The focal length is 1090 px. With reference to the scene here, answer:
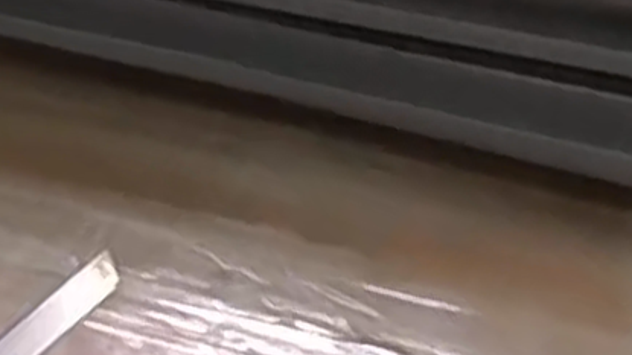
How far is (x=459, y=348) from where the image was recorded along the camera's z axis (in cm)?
44.8

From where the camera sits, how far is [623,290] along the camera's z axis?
0.48m

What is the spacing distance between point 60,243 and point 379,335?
0.14 metres

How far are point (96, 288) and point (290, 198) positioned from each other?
0.311ft

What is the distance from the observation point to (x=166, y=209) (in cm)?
47.1

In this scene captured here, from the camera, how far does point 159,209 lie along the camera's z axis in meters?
0.47

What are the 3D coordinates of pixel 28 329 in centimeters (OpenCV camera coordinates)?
(-11.4, 6.0, 42.5)

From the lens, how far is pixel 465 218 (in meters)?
0.49

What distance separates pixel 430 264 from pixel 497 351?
0.147ft

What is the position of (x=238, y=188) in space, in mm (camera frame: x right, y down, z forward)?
(-34, 5, 481)

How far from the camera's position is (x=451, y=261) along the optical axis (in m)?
0.47

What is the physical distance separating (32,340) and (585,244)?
9.42 inches

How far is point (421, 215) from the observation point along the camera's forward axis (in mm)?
484

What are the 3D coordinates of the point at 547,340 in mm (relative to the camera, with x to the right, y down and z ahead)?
(91, 64, 457)

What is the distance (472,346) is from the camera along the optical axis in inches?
17.71

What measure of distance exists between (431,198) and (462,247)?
26mm

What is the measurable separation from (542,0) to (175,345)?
217mm

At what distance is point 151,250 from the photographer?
455 mm
